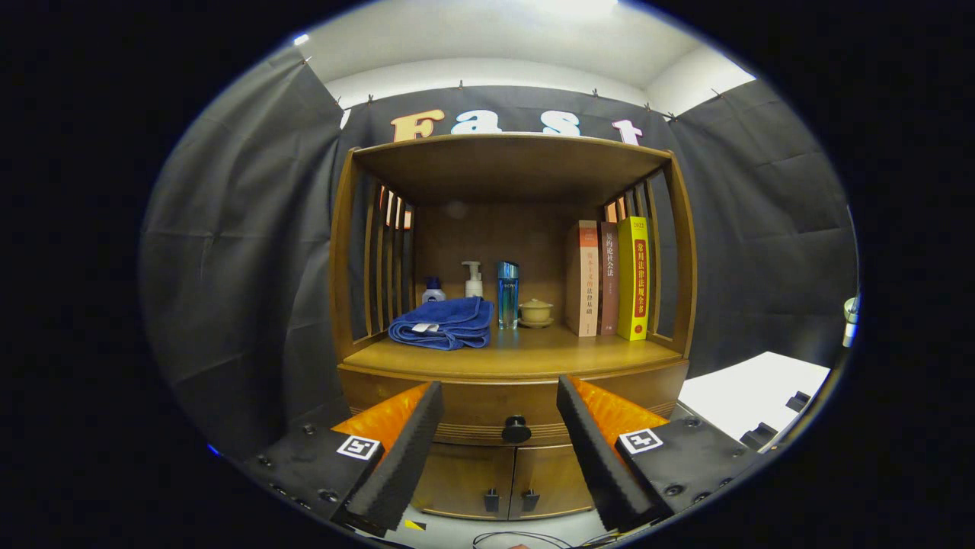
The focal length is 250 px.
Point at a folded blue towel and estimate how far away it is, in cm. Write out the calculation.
Location: (442, 322)
Endpoints: (388, 328), (491, 321)
Span in the image = √((491 − 388)² + (328 − 321)²) = 103 px
Real span ≈ 20.0 cm
Distance = focal length × real span / span in the image = 250 × 20.0 / 103 = 48.5 cm
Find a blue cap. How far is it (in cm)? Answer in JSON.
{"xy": [433, 290], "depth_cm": 64.7}
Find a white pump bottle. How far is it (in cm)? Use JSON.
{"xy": [473, 280], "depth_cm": 65.1}
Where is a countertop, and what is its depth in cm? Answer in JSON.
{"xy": [525, 354], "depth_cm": 39.9}
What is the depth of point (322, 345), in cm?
86.3
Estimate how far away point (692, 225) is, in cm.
29.5
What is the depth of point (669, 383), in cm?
29.2
